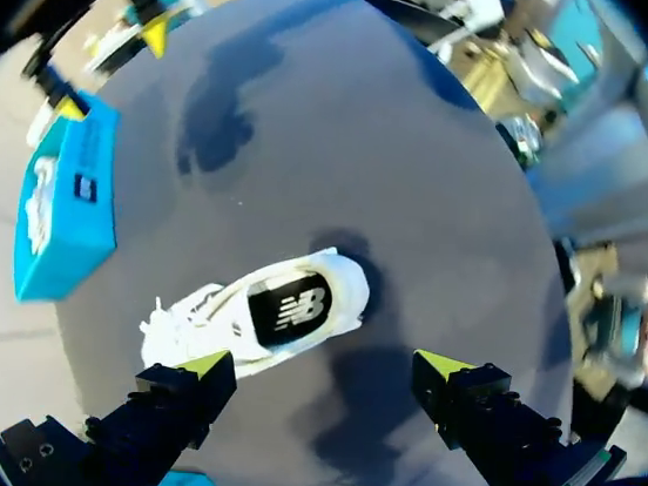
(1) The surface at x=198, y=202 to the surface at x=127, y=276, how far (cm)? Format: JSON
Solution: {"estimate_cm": 17.6}
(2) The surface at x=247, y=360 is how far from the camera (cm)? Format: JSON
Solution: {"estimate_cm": 17.6}
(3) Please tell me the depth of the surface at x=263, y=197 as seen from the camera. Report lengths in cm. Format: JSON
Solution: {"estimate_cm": 30.1}
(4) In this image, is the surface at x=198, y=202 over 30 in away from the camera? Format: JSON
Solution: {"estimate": false}
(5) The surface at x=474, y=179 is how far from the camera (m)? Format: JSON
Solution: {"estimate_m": 0.284}
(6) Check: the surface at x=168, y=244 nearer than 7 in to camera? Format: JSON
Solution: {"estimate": false}
